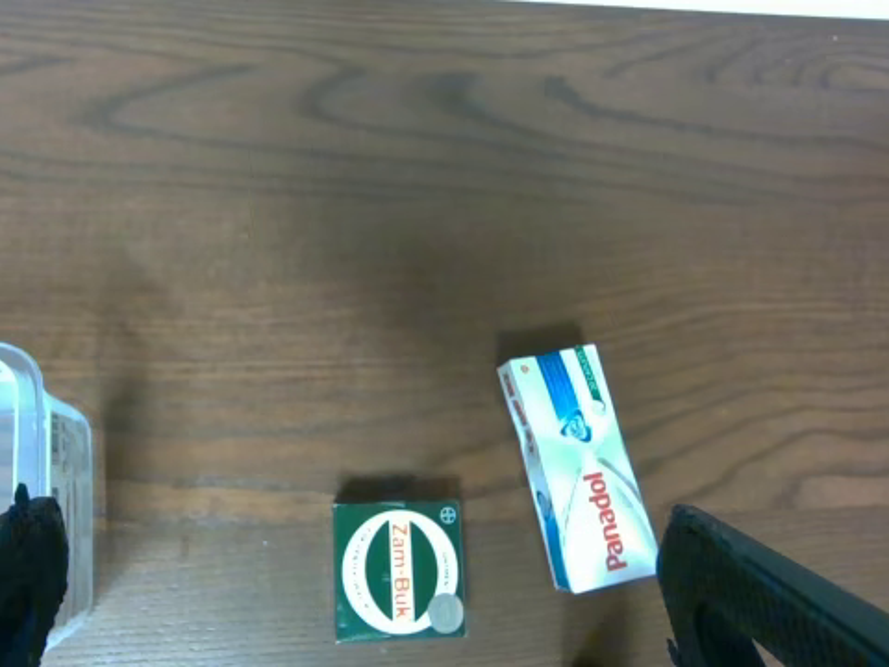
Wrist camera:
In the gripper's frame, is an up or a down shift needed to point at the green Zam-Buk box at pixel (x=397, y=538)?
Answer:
Down.
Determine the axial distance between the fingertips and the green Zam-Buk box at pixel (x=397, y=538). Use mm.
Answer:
151 millimetres.
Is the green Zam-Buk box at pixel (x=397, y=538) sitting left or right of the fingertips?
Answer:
Right.
